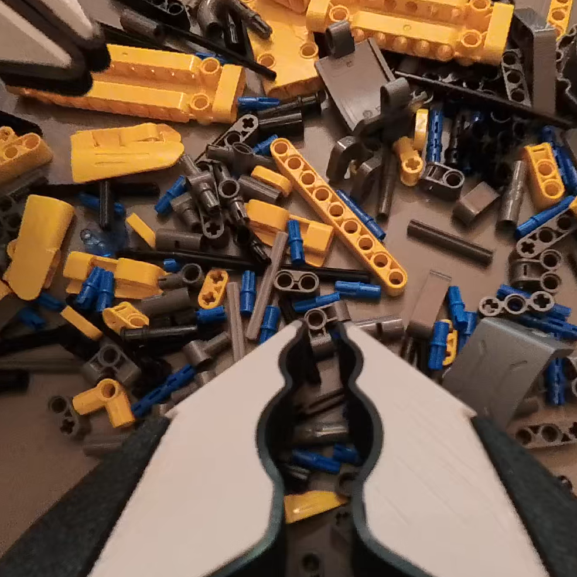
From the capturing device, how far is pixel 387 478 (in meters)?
0.08

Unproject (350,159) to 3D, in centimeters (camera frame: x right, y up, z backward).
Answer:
(2.4, 4.3, -17.6)

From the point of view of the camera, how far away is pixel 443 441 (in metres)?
0.08

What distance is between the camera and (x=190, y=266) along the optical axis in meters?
0.17

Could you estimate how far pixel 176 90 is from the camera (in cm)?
20.4

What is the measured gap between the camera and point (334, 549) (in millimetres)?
132

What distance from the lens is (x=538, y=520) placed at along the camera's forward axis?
65mm

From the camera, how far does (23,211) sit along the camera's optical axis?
18.5 cm

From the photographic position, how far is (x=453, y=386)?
0.453ft

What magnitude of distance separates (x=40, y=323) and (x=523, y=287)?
16.5 cm

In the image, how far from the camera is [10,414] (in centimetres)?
16.3

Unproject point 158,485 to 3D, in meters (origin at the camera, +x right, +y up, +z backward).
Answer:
(-0.022, -0.034, -0.078)

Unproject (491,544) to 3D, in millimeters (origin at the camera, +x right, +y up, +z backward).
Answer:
(31, -38, -62)

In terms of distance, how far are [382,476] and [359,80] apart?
0.495ft
